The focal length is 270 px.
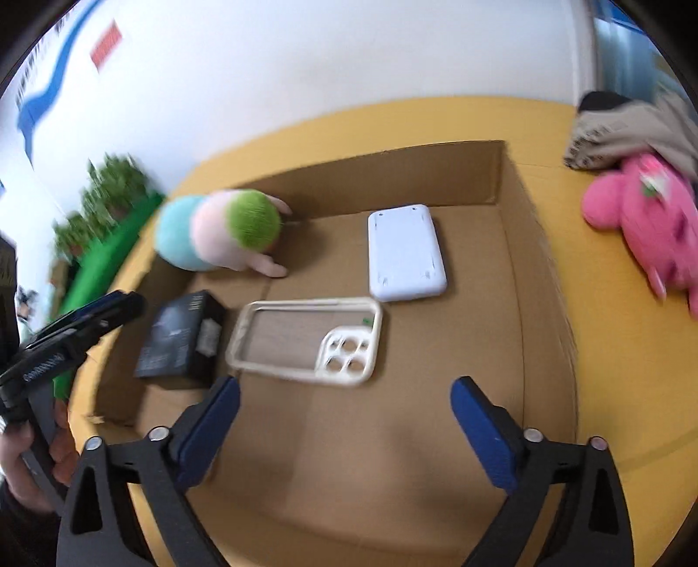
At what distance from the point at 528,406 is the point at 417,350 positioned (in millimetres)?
95

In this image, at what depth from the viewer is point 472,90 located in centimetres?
46.7

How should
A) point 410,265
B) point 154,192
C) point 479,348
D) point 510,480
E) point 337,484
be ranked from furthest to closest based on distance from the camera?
point 154,192 → point 410,265 → point 479,348 → point 337,484 → point 510,480

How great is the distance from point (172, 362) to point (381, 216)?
243 millimetres

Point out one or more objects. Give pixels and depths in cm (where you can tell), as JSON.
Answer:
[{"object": "phone case", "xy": [345, 349], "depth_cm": 21.3}, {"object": "pink plush", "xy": [645, 218]}, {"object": "power bank", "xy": [405, 252], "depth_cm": 21.6}, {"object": "beige printed cloth", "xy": [619, 131]}]

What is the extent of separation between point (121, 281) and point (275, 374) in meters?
0.57

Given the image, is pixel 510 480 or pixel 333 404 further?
pixel 333 404

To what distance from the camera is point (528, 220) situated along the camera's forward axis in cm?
14.6

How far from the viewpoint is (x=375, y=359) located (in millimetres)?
201

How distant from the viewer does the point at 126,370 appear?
26.2 centimetres

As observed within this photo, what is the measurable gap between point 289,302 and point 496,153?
0.810ft

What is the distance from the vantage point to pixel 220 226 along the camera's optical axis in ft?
0.78

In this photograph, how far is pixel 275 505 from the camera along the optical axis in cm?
16.0

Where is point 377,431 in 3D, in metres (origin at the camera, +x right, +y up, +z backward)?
(0.023, -0.092, -0.173)

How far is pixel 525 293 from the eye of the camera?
165 mm

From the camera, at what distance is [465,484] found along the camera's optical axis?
5.27 inches

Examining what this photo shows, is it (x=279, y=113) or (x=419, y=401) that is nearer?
(x=419, y=401)

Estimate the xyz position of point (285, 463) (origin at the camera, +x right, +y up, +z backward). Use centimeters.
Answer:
(-4.6, -12.6, -17.8)
